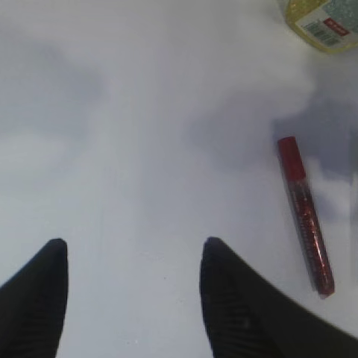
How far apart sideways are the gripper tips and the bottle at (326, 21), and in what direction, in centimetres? For the bottle at (326, 21): 13.3 centimetres to the right.
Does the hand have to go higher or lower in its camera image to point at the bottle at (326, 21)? Up, in the image.
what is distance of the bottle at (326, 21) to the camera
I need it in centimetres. Depth: 25.6 centimetres.
